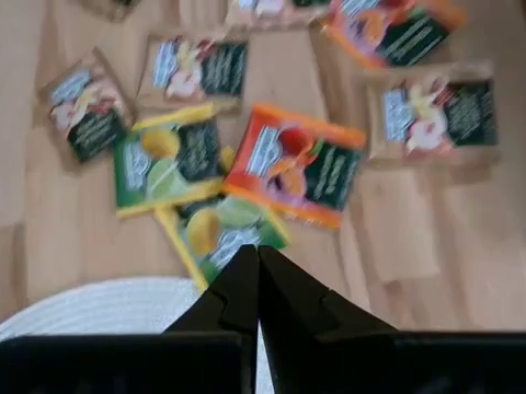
Trimming one side off the image so that the lime-green packet at pixel column 169, row 174 stays in, which side goes, the left or right?
right
If the lime-green packet at pixel column 169, row 174 should be pushed toward the red-orange packet at pixel column 293, row 173, do the fingers go on its left or right side in the camera image?
left
